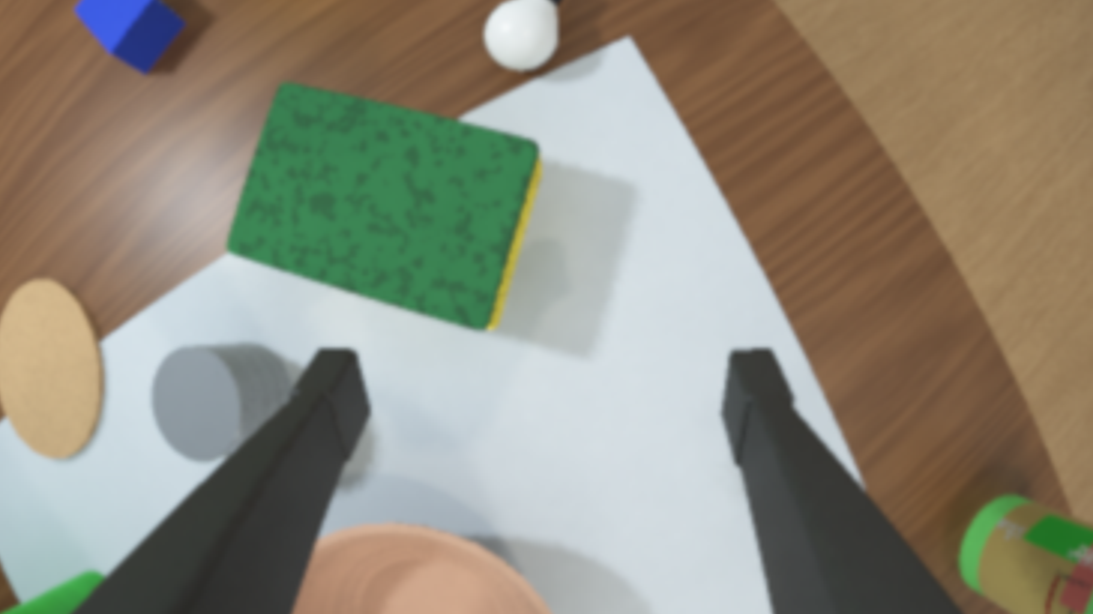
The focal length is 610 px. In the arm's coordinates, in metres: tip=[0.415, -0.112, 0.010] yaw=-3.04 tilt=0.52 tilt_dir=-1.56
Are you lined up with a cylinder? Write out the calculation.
Cylinder: at (217, 396)
Going straight down, the gripper lands at: (550, 353)
Gap right in the picture ≈ -0.111 m
Gap up in the picture ≈ -0.014 m
Picture right, in the arm's axes = (cos(yaw), sin(yaw)) = (cos(-3.04), sin(-3.04)) = (-0.995, -0.101)
Picture up, in the arm's axes = (-sin(yaw), cos(yaw)) = (0.101, -0.995)
Move = gap right × picture right + gap up × picture up = -0.111 × (-0.995, -0.101) + (-0.014) × (0.101, -0.995) = (0.109, 0.025) m
Target = tip + move = (0.415, -0.112) + (0.109, 0.025) = (0.524, -0.087) m
Distance to move = √(0.109² + 0.025²) = 0.112 m
Lined up (within 0.02 m)? 0.112 ≥ 0.02, so no
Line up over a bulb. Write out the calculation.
Bulb: at (528, 25)
Going straight down, the gripper lands at: (550, 353)
Gap right in the picture ≈ -0.007 m
Gap up in the picture ≈ 0.116 m
Picture right, in the arm's axes = (cos(yaw), sin(yaw)) = (cos(-3.04), sin(-3.04)) = (-0.995, -0.101)
Picture up, in the arm's axes = (-sin(yaw), cos(yaw)) = (0.101, -0.995)
Move = gap right × picture right + gap up × picture up = -0.007 × (-0.995, -0.101) + 0.116 × (0.101, -0.995) = (0.019, -0.115) m
Target = tip + move = (0.415, -0.112) + (0.019, -0.115) = (0.434, -0.227) m
Distance to move = √(0.019² + (-0.115)²) = 0.117 m
Already lined up (within 0.02 m)? 0.117 ≥ 0.02, so no
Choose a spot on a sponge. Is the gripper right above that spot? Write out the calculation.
Sponge: at (387, 205)
Going straight down, the gripper lands at: (550, 353)
Gap right in the picture ≈ -0.051 m
Gap up in the picture ≈ 0.049 m
Picture right, in the arm's axes = (cos(yaw), sin(yaw)) = (cos(-3.04), sin(-3.04)) = (-0.995, -0.101)
Picture up, in the arm's axes = (-sin(yaw), cos(yaw)) = (0.101, -0.995)
Move = gap right × picture right + gap up × picture up = -0.051 × (-0.995, -0.101) + 0.049 × (0.101, -0.995) = (0.056, -0.044) m
Target = tip + move = (0.415, -0.112) + (0.056, -0.044) = (0.471, -0.156) m
Distance to move = √(0.056² + (-0.044)²) = 0.071 m
Lined up (within 0.02 m)? 0.071 ≥ 0.02, so no
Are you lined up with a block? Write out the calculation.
Block: at (130, 19)
Going straight down, the gripper lands at: (550, 353)
Gap right in the picture ≈ -0.184 m
Gap up in the picture ≈ 0.138 m
Picture right, in the arm's axes = (cos(yaw), sin(yaw)) = (cos(-3.04), sin(-3.04)) = (-0.995, -0.101)
Picture up, in the arm's axes = (-sin(yaw), cos(yaw)) = (0.101, -0.995)
Move = gap right × picture right + gap up × picture up = -0.184 × (-0.995, -0.101) + 0.138 × (0.101, -0.995) = (0.197, -0.119) m
Target = tip + move = (0.415, -0.112) + (0.197, -0.119) = (0.612, -0.231) m
Distance to move = √(0.197² + (-0.119)²) = 0.230 m
Lined up (within 0.02 m)? 0.230 ≥ 0.02, so no
